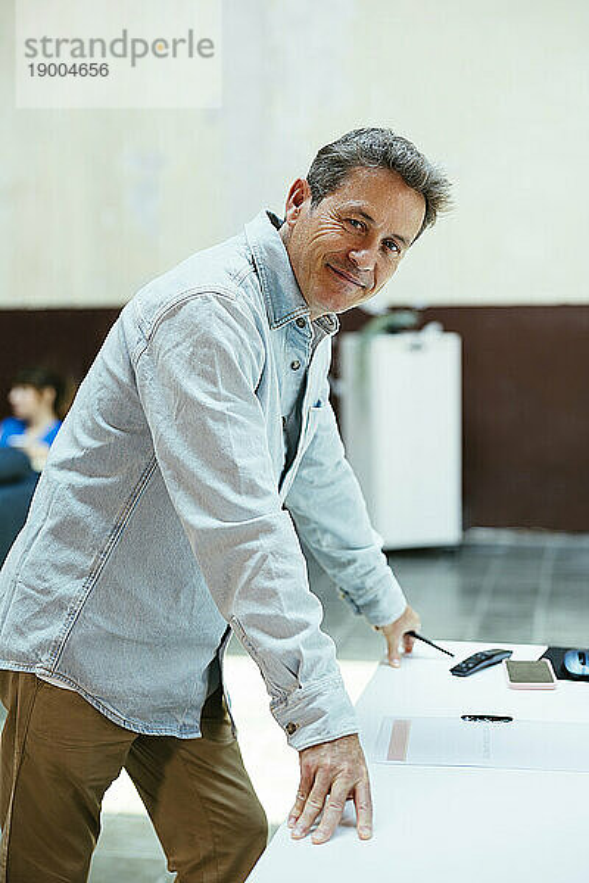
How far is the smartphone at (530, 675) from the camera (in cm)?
314.7
